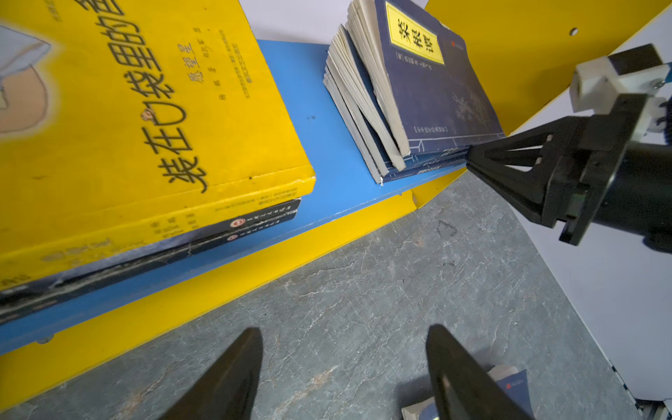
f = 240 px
Would you say my fingertips are to the left of the book seen at 402,83? Yes.
Would the blue board seen at 346,190 be too far for the gripper if its fingertips can move just 0.07 meters? Yes.
On screen, must the book seen at 402,83 move down or up to reach the blue board seen at 346,190? Down.
